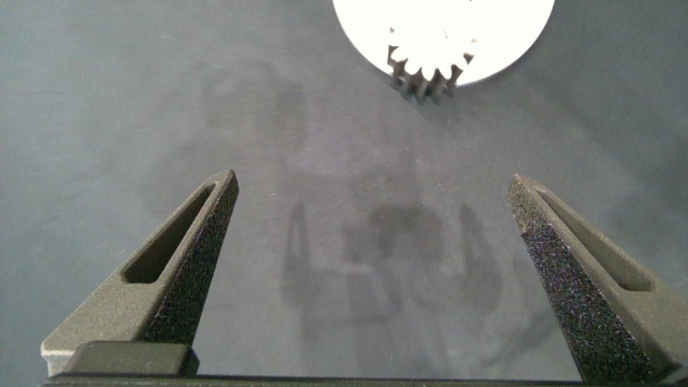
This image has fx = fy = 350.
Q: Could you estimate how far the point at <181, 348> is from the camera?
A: 2.5 inches
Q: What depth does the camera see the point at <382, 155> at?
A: 9.0 inches
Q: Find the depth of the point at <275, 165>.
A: 9.1 inches
